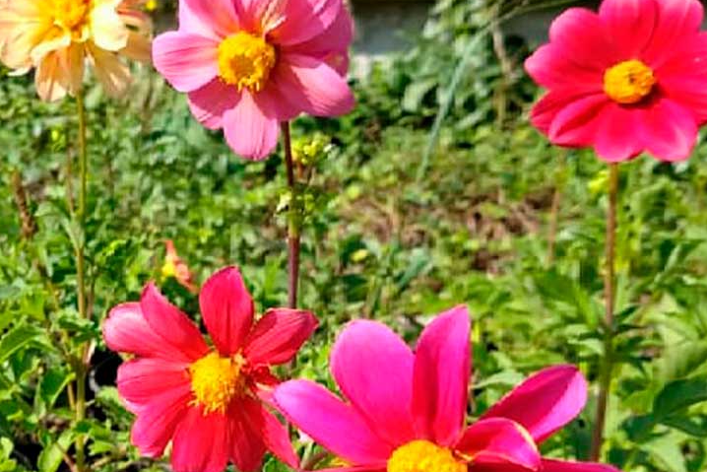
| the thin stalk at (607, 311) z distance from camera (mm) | 750 |
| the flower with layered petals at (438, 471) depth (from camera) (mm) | 441 |
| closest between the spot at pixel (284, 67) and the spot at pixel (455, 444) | spot at pixel (455, 444) |
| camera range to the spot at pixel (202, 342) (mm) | 553 |
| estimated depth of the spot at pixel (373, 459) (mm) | 449 |
